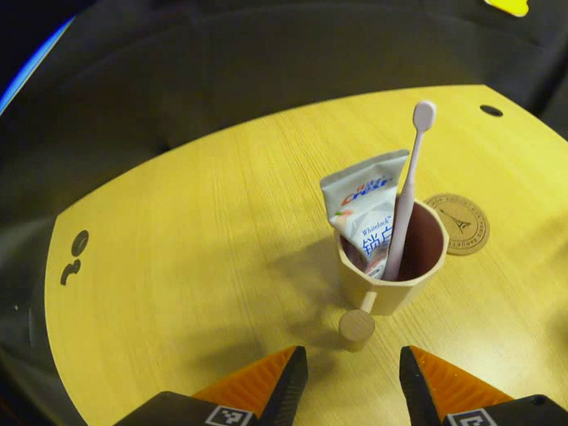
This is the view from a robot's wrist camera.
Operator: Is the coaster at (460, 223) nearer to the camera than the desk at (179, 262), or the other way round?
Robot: the coaster
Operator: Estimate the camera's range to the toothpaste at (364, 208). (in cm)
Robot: 14.0 centimetres
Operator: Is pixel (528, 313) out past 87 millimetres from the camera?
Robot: yep
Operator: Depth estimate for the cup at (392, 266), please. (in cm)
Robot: 17.1 centimetres
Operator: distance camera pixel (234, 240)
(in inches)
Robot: 12.2 inches
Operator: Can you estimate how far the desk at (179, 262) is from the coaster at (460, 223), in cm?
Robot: 34.6 centimetres
